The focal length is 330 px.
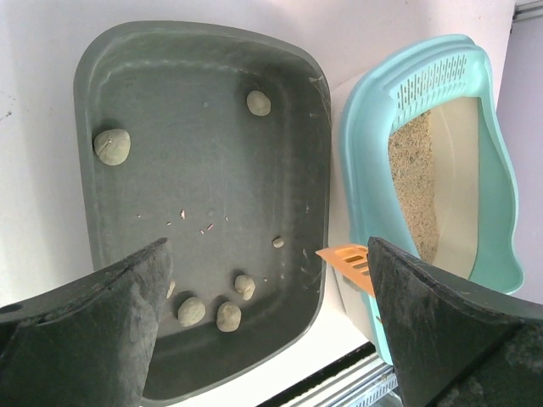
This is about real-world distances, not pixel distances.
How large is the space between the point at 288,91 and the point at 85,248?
276 mm

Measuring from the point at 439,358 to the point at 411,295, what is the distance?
0.021m

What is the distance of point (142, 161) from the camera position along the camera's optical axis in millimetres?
320

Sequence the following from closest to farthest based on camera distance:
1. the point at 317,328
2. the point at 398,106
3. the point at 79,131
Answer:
1. the point at 79,131
2. the point at 398,106
3. the point at 317,328

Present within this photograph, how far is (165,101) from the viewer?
323 millimetres

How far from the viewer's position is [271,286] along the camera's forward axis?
17.85 inches

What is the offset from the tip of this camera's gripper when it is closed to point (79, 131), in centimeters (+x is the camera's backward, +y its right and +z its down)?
(-8.5, -13.7, -7.0)

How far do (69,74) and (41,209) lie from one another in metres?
0.117

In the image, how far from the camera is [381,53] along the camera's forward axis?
1.646 feet

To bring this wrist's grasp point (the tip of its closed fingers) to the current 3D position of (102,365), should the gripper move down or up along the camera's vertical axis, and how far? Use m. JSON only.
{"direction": "down", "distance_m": 0.025}

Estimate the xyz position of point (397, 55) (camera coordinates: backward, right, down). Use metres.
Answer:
(-0.376, 0.141, -0.171)

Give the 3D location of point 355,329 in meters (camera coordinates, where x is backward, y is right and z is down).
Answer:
(-0.602, 0.148, 0.230)

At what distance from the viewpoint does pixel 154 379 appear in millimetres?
333

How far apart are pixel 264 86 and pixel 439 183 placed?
1.426ft

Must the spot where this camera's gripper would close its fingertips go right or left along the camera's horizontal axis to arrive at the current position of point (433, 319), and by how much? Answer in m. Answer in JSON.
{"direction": "right", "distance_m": 0.046}

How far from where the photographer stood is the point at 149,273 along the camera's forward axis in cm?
12.1

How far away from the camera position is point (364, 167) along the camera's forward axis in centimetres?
36.2

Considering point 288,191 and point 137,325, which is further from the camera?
point 288,191

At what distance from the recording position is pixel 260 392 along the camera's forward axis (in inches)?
19.16

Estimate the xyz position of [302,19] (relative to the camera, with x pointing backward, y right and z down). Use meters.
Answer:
(-0.404, 0.035, -0.227)

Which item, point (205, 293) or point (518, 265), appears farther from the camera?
point (518, 265)

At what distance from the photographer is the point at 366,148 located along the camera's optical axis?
0.354 metres

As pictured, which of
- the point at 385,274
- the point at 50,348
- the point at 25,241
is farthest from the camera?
the point at 25,241

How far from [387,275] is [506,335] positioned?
6.3cm

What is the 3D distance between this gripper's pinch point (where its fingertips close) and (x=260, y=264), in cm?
29.2

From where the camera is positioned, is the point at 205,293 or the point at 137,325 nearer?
the point at 137,325

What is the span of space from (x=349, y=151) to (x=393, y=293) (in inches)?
10.15
